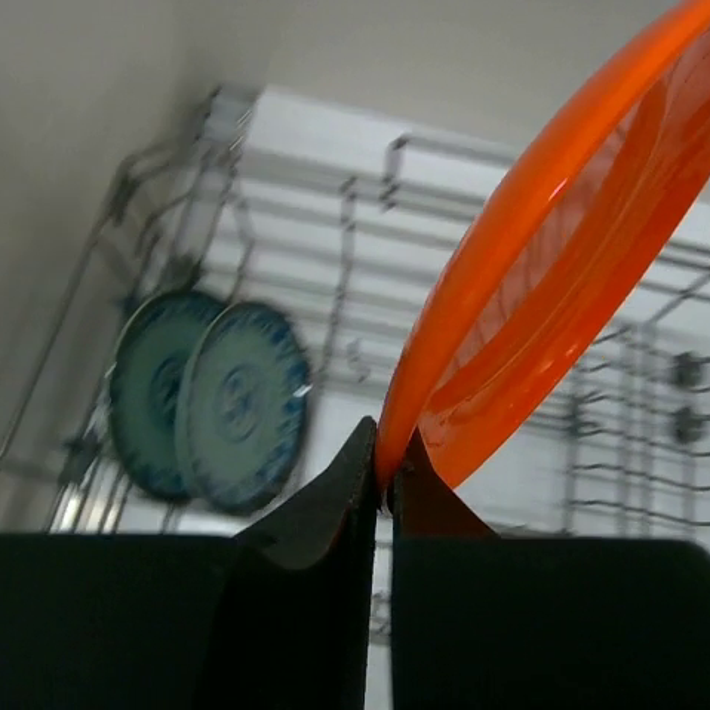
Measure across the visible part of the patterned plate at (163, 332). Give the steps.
Physical span ≈ 12.7 cm
Edges: (138, 485), (176, 292)
Span in pixels = √((176 - 138)² + (485 - 292)²) = 197 px
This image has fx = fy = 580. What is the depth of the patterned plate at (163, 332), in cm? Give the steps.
Depth = focal length · physical span / span in pixels = 580 · 12.7 / 197 = 37.4 cm
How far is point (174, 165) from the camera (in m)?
0.535
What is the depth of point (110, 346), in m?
0.440
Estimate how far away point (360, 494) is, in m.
0.096
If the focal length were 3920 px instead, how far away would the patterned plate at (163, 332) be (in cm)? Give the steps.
Depth = focal length · physical span / span in pixels = 3920 · 12.7 / 197 = 252.7 cm
